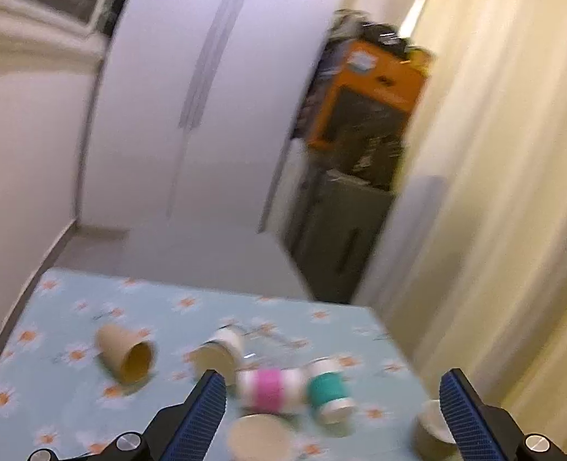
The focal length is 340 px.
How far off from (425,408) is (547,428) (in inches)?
22.35

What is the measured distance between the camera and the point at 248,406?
0.448 m

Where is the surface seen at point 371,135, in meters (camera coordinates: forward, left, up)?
(1.314, -0.340, 0.391)

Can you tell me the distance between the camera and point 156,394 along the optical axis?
0.433 metres

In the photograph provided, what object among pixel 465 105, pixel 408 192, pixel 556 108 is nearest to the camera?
pixel 556 108

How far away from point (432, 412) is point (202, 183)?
1.494m

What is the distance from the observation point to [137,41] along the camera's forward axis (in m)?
1.316

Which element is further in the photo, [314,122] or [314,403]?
[314,122]

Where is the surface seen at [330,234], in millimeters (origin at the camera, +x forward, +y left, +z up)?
(1382, -192, -16)

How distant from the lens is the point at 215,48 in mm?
1427

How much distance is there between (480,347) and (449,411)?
1047 millimetres

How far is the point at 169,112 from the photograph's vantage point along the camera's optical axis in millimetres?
1507

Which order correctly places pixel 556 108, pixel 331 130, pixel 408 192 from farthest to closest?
pixel 331 130 → pixel 408 192 → pixel 556 108

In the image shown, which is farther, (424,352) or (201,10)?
(201,10)

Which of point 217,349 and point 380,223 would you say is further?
point 380,223

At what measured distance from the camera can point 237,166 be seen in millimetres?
1699

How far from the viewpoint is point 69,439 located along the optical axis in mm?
311

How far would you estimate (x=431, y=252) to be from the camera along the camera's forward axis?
1152 millimetres

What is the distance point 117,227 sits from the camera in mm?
1665

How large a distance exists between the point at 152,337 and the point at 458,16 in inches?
68.98

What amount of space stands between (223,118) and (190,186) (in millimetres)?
371

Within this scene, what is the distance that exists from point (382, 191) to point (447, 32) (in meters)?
0.903

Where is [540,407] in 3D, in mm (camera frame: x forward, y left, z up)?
(648, -709, -471)
